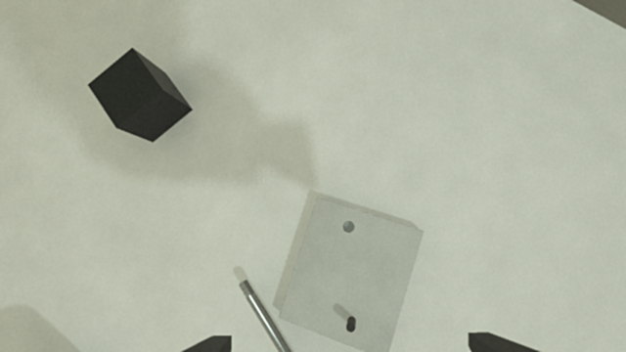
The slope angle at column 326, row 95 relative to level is 0 degrees.
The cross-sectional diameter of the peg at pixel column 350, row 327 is 0.5 centimeters.
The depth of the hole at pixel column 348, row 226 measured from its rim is 0.7 centimeters.
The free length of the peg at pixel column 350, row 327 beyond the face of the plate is 1.5 centimeters.
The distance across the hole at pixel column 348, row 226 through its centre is 0.8 centimeters.
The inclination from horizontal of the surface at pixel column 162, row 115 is 90 degrees.
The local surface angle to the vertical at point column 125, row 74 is 90 degrees.
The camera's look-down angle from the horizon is 78 degrees.
